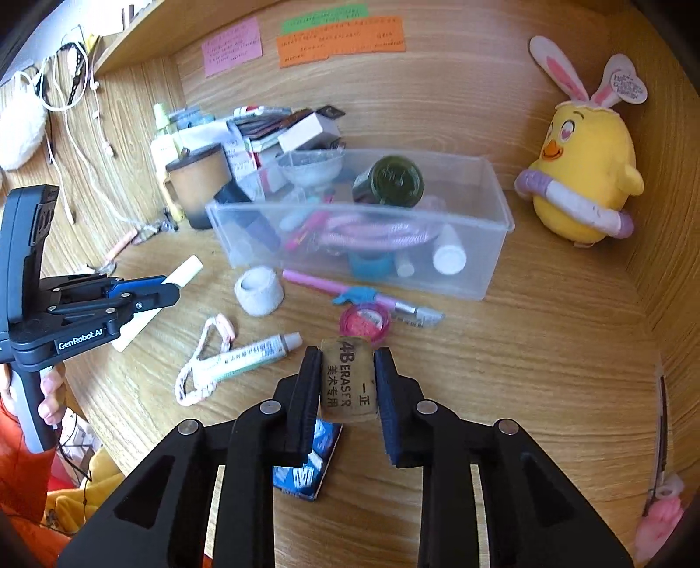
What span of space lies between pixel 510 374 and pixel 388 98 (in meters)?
0.39

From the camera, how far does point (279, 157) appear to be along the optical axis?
312mm

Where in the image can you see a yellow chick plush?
(582, 174)

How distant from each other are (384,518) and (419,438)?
0.09 metres

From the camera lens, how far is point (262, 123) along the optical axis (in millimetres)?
334

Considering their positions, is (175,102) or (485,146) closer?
(485,146)

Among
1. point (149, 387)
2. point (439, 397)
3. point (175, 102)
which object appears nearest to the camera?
point (439, 397)

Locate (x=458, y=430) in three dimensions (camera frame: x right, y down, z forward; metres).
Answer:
(0.031, 0.039, 0.062)

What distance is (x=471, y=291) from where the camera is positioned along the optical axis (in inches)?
7.80

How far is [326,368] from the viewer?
110 millimetres

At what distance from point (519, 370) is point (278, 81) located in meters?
0.52

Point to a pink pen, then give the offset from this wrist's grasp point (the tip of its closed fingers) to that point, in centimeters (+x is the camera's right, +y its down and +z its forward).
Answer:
(332, 286), offset (-1.1, -3.9, 9.6)

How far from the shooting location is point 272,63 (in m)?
0.33

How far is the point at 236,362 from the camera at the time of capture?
0.17 meters

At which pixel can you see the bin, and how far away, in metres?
(490, 262), 0.173 metres

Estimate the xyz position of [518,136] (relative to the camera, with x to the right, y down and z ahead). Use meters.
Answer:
(0.253, -0.223, 0.285)

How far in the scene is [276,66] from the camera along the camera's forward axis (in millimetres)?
330

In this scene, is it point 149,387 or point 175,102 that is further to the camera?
point 175,102

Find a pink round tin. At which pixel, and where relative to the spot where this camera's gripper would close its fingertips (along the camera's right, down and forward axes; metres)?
(365, 321), offset (0.014, -0.014, 0.061)

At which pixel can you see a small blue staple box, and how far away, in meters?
[310, 472], 0.119 meters

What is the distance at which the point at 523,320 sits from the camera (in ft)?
0.59

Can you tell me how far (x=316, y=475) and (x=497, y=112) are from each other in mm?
449
